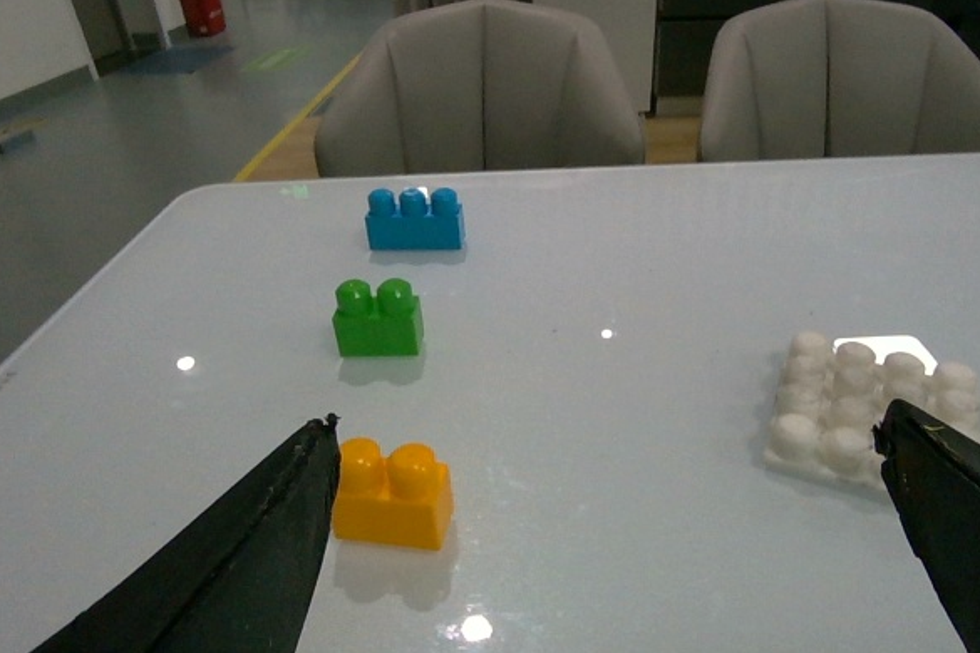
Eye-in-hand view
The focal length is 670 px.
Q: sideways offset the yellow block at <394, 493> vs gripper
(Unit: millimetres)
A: From here, 83 mm to the left.
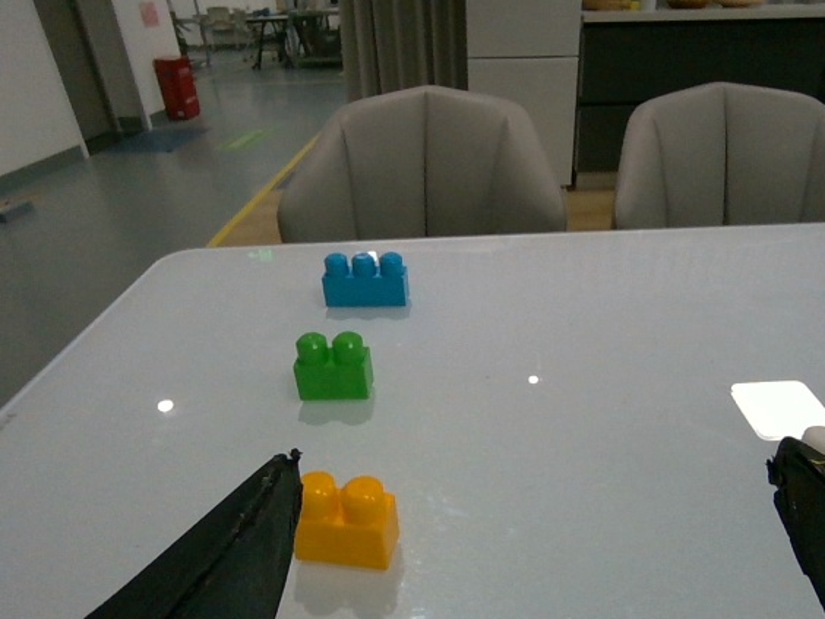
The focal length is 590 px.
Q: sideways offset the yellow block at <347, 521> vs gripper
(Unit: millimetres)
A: From here, 84 mm to the left.
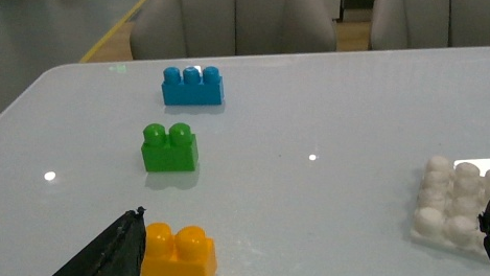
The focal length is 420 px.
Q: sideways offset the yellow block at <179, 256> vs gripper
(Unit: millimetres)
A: From here, 84 mm to the left.
